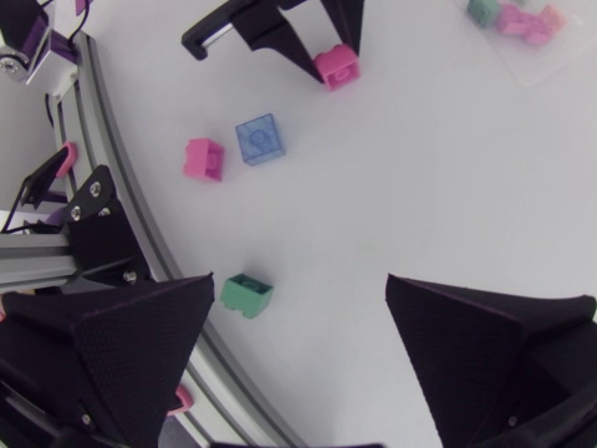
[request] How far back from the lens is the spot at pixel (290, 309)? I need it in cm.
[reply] approximately 22.8 centimetres
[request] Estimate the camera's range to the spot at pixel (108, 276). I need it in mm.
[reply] approximately 186 millimetres
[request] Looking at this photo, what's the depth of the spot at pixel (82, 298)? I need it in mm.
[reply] approximately 49 millimetres
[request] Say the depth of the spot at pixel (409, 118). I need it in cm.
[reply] approximately 21.1 centimetres
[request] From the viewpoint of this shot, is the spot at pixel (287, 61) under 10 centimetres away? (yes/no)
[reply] no
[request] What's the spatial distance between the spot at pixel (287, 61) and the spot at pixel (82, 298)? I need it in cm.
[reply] approximately 24.9 centimetres
